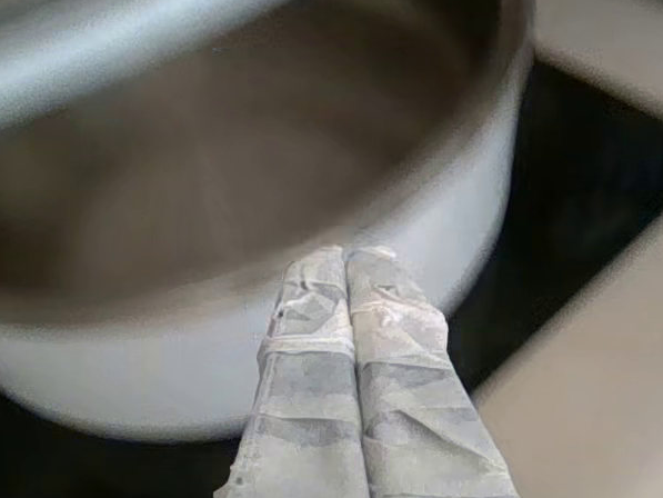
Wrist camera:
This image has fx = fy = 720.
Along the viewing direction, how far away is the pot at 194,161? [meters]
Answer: about 0.418 m
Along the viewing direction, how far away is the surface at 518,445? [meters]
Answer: about 0.308 m
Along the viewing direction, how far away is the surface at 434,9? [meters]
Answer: about 0.395 m
